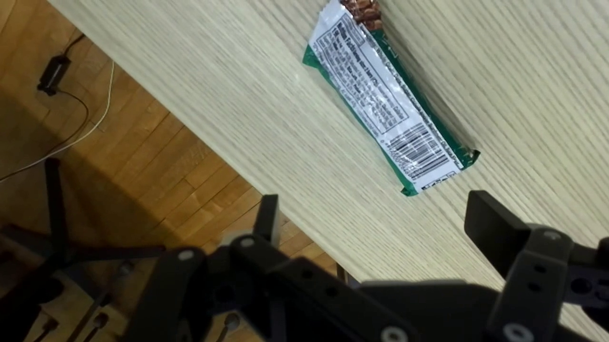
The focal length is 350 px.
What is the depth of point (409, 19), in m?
0.20
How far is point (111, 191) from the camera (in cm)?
132.0
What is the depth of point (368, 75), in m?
0.19
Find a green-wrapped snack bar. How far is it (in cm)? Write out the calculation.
Location: (383, 102)
Endpoints: (317, 20), (446, 179)
Size in the image = sqrt((446 - 317)^2 + (179 - 20)^2) = 205 px
True size ≈ 12.3 cm
Distance from the camera = focal length * true size / size in the image = 350 * 12.3 / 205 = 21.0 cm
